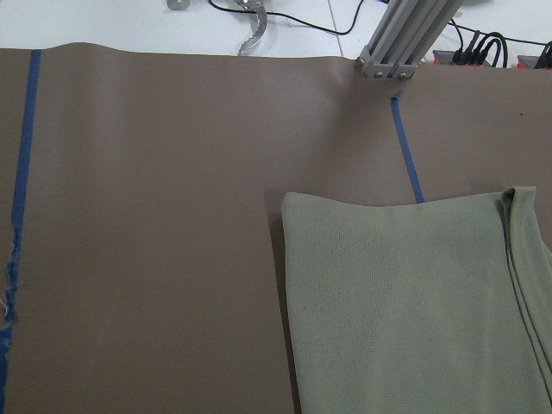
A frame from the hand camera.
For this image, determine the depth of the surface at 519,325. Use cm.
40.2
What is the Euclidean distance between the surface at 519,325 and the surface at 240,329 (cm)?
28.1
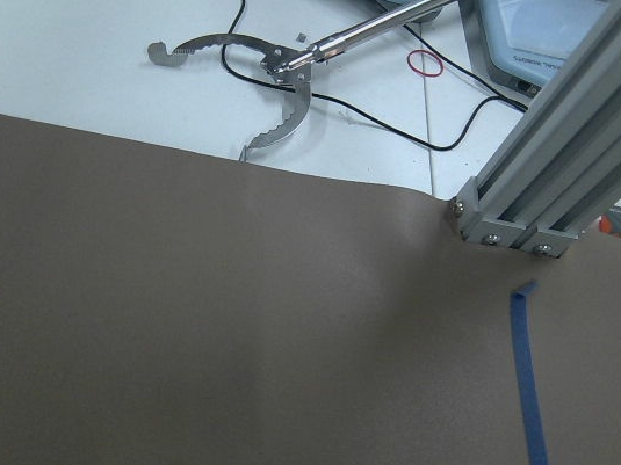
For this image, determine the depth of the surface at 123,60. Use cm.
48.9
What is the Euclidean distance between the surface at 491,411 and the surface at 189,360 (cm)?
15.0
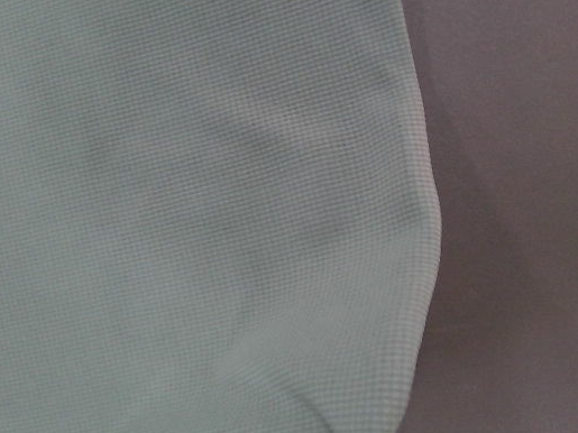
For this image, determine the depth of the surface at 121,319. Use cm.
21.6
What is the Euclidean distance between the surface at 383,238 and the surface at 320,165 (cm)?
3.7
